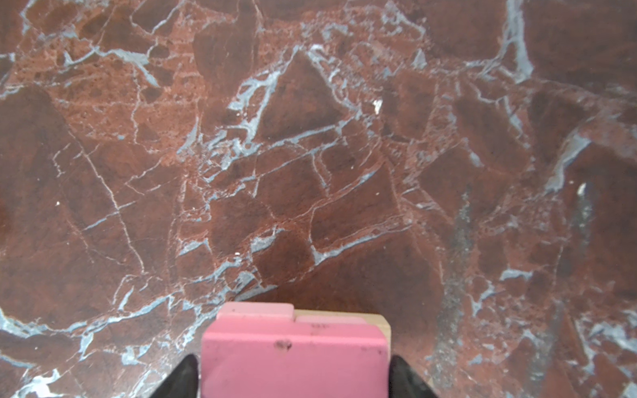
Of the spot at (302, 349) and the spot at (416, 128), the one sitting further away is the spot at (416, 128).
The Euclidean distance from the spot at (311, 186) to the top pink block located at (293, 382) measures 79 mm.
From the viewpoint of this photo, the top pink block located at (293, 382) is 84 mm away.
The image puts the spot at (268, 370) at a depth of 84 mm.
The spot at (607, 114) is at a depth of 147 mm.
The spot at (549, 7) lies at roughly 149 mm from the camera.
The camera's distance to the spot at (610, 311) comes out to 140 mm.
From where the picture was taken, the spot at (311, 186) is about 135 mm away.
